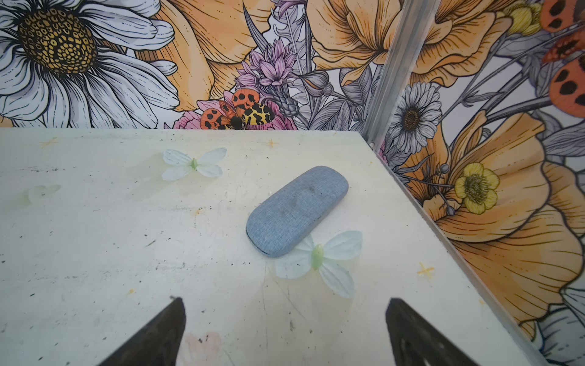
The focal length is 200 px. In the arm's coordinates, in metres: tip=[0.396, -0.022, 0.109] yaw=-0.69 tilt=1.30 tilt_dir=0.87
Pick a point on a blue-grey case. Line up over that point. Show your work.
Blue-grey case: pixel (297, 213)
Spot straight below the gripper: (276, 364)
Offset right in the picture ≈ 0.019 m
Offset up in the picture ≈ 0.120 m
Picture right, in the arm's axes = (cos(yaw), sin(yaw)) = (cos(-0.69), sin(-0.69)) = (0.771, -0.637)
Picture up, in the arm's axes = (-sin(yaw), cos(yaw)) = (0.637, 0.771)
Move = offset right * picture right + offset up * picture up = 0.019 * (0.771, -0.637) + 0.120 * (0.637, 0.771) = (0.091, 0.080) m
Goal = tip + move = (0.396, -0.022) + (0.091, 0.080) = (0.487, 0.058) m
Distance to move = sqrt(0.091^2 + 0.080^2) = 0.121 m
Lined up before the move (within 0.02 m)? 0.121 >= 0.02, so no
